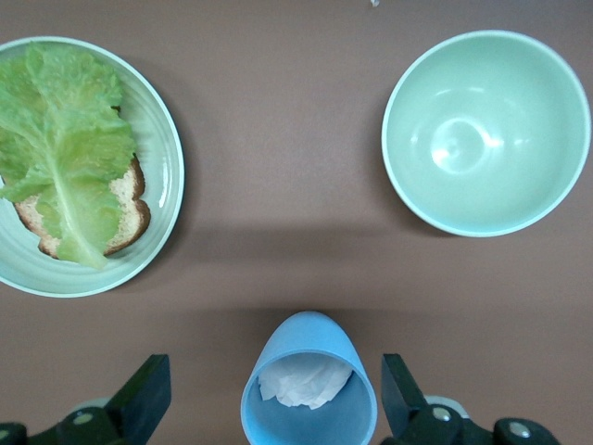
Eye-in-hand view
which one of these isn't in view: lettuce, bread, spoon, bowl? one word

spoon

Say the depth of the paper-stuffed blue cup at (309, 389).

0.273 m

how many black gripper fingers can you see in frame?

two fingers

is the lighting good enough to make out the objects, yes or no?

yes

